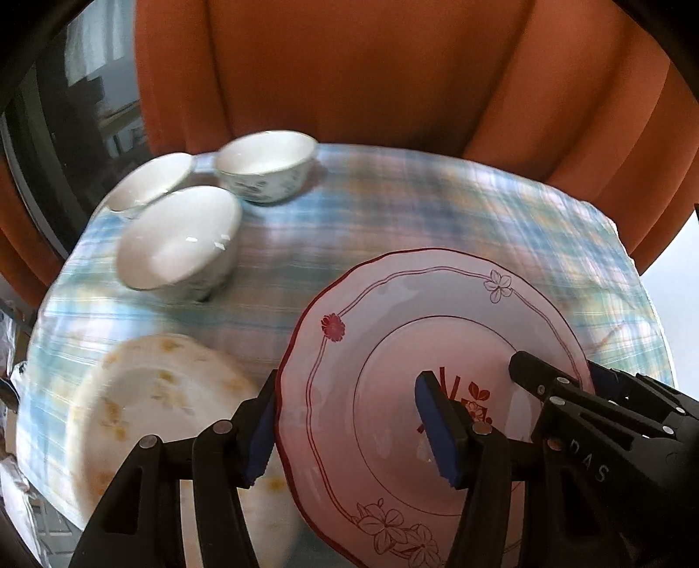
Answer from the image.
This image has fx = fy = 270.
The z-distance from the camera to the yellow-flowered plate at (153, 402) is 6.0 inches.
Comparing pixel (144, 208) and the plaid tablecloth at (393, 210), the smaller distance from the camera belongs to pixel (144, 208).
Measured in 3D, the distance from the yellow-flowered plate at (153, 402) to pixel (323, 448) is 6.1 inches.
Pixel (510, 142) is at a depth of 14.4 inches.
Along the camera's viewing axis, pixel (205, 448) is 2.4 inches out.
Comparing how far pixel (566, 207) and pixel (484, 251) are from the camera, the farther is pixel (566, 207).
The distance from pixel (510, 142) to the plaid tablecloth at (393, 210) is 12.0 inches.
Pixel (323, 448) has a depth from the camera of 3.4 inches.
